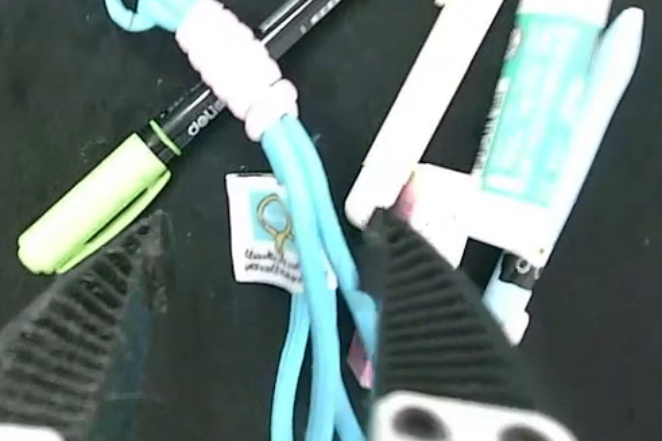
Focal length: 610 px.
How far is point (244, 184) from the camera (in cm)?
16.1
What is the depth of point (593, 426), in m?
0.184
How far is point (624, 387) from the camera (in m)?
0.184
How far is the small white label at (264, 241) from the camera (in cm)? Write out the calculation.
Real size ≈ 3.0 cm
Opposite edges: (259, 174), (268, 283)
Size in the image = sqrt((268 - 259)^2 + (283 - 174)^2) = 109 px
Depth = focal length * real size / size in the image = 610 * 3.0 / 109 = 16.8 cm
